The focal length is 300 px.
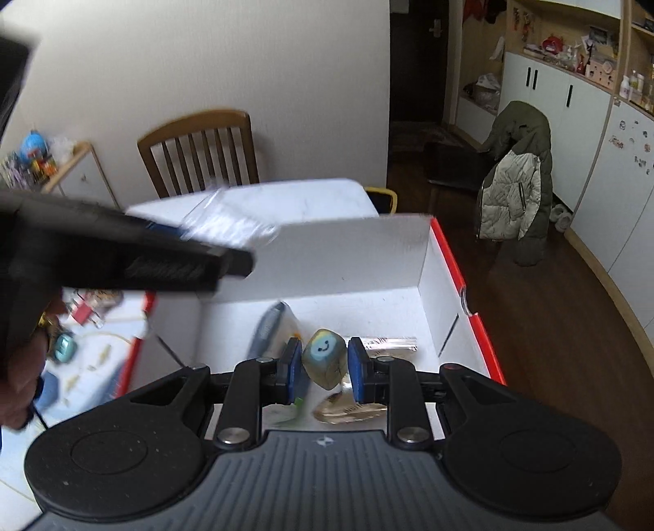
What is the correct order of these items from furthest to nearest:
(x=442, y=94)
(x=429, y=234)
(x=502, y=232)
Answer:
(x=442, y=94) > (x=502, y=232) > (x=429, y=234)

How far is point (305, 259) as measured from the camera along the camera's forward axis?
12.89 inches

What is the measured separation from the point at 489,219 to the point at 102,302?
4.109 feet

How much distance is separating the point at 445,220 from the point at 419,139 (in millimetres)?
1186

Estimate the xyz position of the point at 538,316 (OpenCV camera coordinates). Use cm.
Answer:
(99.0, 20.3, 115.3)

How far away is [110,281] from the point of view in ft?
0.23

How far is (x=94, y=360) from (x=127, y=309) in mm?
92

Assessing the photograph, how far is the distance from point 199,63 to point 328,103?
1.717 ft

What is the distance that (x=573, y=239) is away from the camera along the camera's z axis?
1.40 metres

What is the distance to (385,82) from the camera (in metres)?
1.02

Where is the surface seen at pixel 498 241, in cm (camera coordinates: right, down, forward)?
(80.5, -14.4, 124.1)

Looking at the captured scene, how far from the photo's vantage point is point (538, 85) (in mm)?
1312

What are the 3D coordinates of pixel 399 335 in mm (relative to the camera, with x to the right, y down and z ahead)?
(83, 69, 323)

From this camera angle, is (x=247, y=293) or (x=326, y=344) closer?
(x=326, y=344)

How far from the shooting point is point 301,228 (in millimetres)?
300

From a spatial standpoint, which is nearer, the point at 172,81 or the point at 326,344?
the point at 326,344

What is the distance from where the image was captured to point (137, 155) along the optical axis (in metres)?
1.06

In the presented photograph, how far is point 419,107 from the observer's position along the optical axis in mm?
2522

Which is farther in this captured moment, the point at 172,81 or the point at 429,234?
the point at 172,81

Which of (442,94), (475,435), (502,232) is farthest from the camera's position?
(442,94)

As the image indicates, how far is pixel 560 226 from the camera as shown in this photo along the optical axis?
1.49 m

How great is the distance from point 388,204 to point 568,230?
1.24 metres

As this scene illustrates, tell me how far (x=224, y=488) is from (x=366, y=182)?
1402mm
